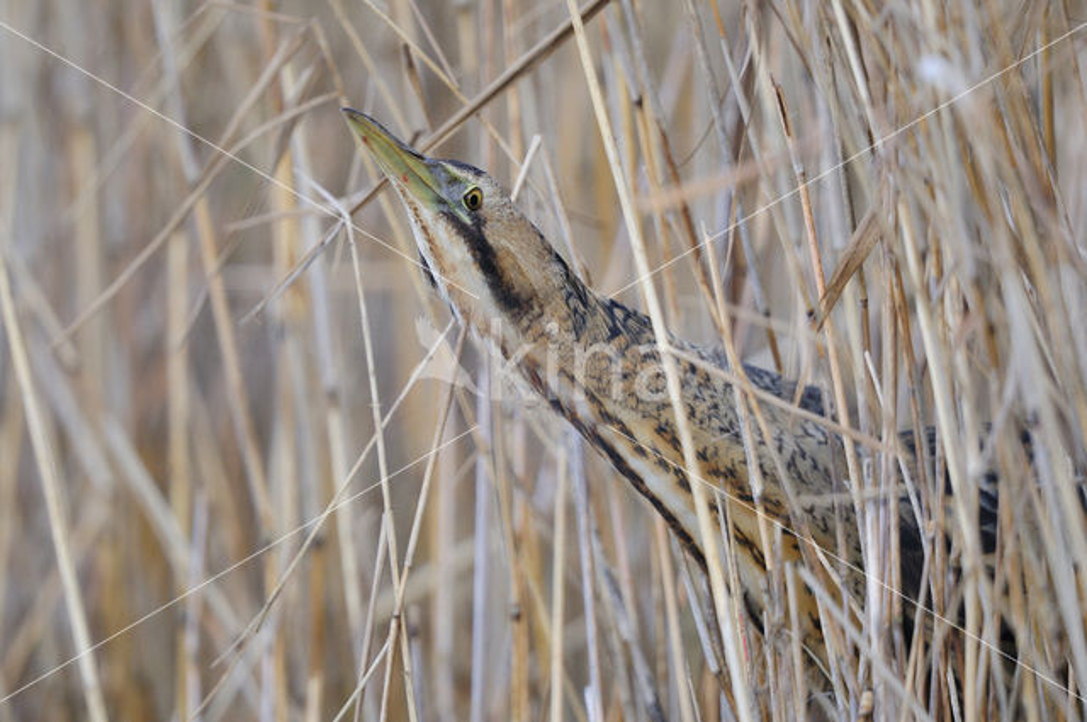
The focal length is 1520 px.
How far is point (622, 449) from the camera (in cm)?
84.9
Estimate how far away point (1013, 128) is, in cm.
71.9
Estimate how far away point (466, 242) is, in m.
0.80
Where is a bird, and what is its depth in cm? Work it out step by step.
Pixel: (634, 398)
Edges: (343, 112), (914, 597)
Apparent size = √((914 − 343)² + (597 − 112)²) = 749 px
True size ≈ 41.0 cm
Distance = focal length × true size / apparent size = 1520 × 41.0 / 749 = 83.2 cm
